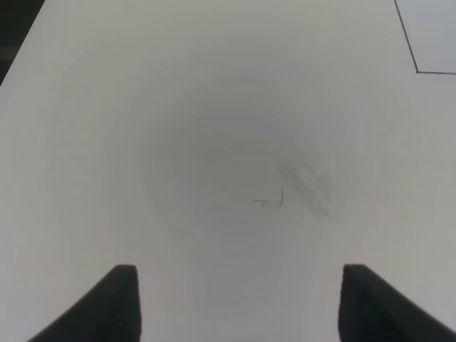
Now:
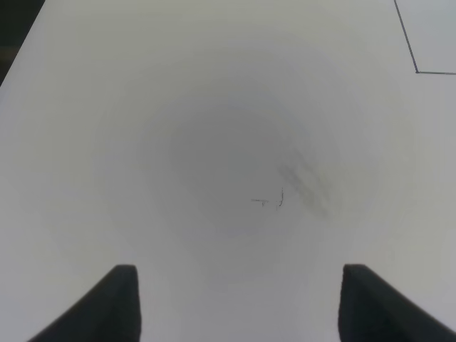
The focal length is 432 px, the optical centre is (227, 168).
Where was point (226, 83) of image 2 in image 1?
[226, 83]
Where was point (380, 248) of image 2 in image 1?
[380, 248]
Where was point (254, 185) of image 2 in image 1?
[254, 185]
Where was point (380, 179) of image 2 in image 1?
[380, 179]
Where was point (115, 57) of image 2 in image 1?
[115, 57]
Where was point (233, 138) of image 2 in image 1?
[233, 138]
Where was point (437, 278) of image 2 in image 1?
[436, 279]
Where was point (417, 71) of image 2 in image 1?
[418, 71]
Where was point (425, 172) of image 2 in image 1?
[424, 173]
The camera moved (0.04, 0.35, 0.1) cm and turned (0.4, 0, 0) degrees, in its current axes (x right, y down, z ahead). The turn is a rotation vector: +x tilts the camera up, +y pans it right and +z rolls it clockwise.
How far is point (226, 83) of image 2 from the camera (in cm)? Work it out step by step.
In image 1: (226, 83)
Lens distortion: small
Corrected for the turn = (226, 83) rotated by (-0.4, 0, 0) degrees = (226, 86)
Shift in y = 86 - 83 = 3 px, too small to triangulate
Depth by eye ≈ 48.1 cm
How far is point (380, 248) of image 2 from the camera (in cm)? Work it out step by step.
In image 1: (380, 248)
Lens distortion: small
Corrected for the turn = (380, 248) rotated by (-0.4, 0, 0) degrees = (380, 251)
Shift in y = 251 - 248 = 3 px, too small to triangulate
Depth by eye ≈ 37.0 cm
